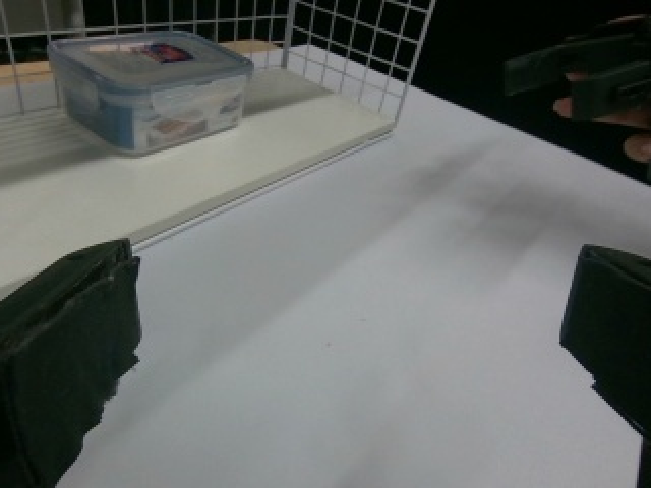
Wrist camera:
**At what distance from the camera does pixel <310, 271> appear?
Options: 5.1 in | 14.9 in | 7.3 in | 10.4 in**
10.4 in

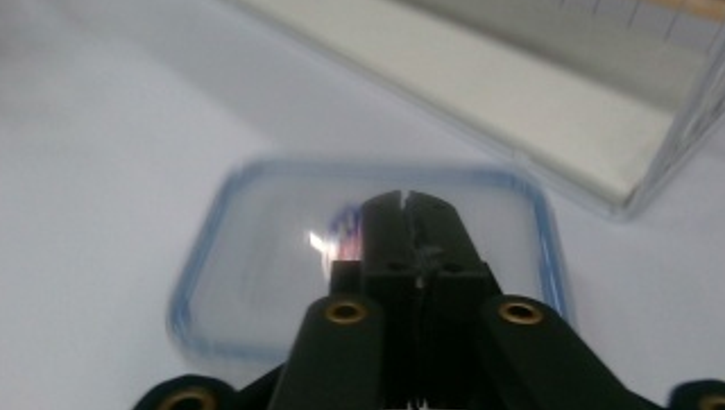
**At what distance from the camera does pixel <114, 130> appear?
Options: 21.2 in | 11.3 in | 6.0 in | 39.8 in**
11.3 in

